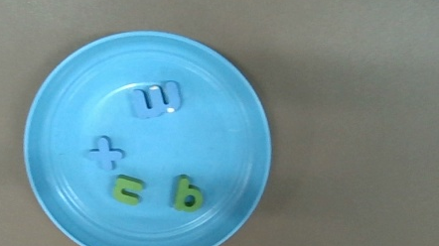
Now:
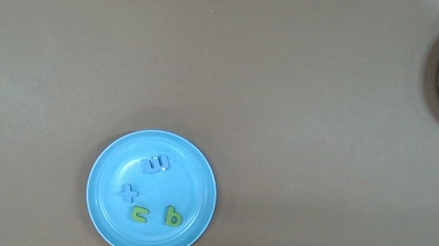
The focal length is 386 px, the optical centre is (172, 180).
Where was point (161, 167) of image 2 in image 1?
[166, 106]
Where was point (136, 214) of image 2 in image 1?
[122, 191]
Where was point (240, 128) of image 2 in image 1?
[330, 25]
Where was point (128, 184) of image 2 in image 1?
[105, 138]
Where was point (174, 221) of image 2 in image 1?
[190, 203]
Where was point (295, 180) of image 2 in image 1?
[423, 129]
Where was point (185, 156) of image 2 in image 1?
[213, 84]
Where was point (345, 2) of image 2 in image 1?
out of view
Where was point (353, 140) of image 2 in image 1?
out of view
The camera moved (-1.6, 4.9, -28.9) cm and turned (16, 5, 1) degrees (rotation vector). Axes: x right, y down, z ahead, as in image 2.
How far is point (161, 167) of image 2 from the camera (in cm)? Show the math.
Same point in image 1: (166, 106)
Lens distortion: small
With the camera's turn undone = (166, 106) rotated by (-16, -5, -1) degrees = (132, 215)
Disparity in y = 215 − 167 = 48 px
Pixels from centre = 215 − 180 = 35 px
Depth = (focal length × move down − pixels from centre × move ahead) / disparity = (386 × 4.9 − 35 × (-28.9)) / 48 = (1891.4 − (-1011.5)) / 48 = 2902.9 / 48 = 60.5 cm
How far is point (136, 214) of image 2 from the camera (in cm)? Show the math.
Same point in image 1: (122, 191)
Lens distortion: small
With the camera's turn undone = (122, 191) rotated by (-16, -5, -1) degrees = (85, 305)
Disparity in y = 305 − 214 = 91 px
Pixels from centre = 305 − 180 = 125 px
Depth = (focal length × move down − pixels from centre × move ahead) / disparity = (386 × 4.9 − 125 × (-28.9)) / 91 = (1891.4 − (-3612.5)) / 91 = 5503.9 / 91 = 60.5 cm
